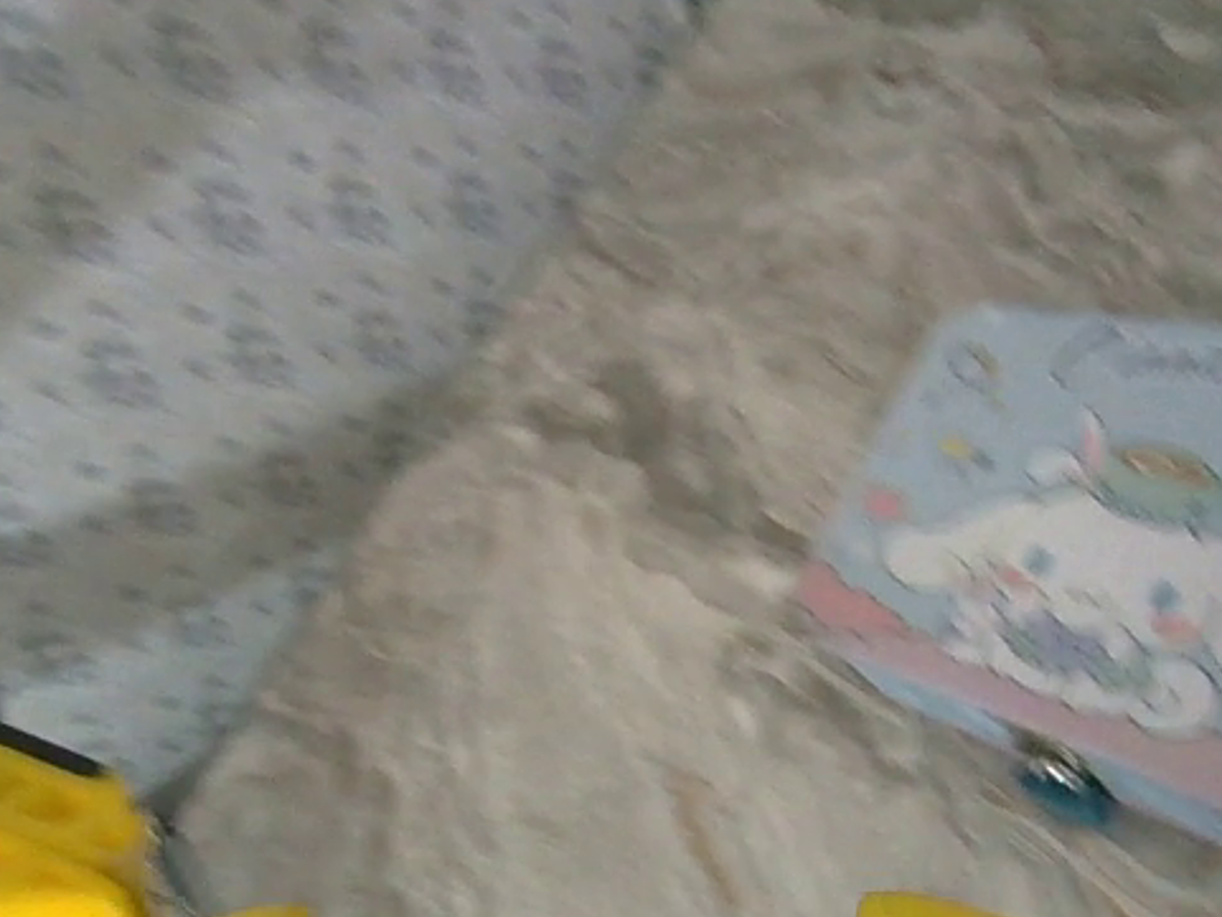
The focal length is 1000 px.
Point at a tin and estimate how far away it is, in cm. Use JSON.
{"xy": [1131, 572], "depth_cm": 26.7}
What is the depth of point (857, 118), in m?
0.530
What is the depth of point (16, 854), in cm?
16.3
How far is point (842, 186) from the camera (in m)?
0.513
